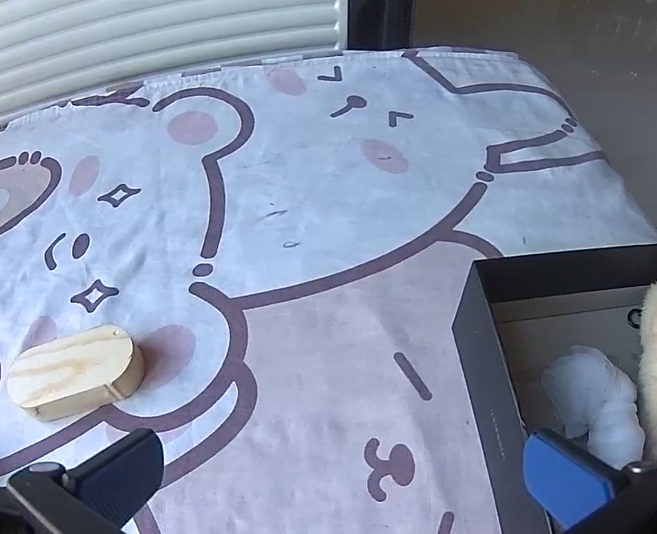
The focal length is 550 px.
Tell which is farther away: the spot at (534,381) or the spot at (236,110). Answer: The spot at (236,110).
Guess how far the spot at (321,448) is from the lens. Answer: 0.300 m.
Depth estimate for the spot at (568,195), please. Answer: 0.419 m.
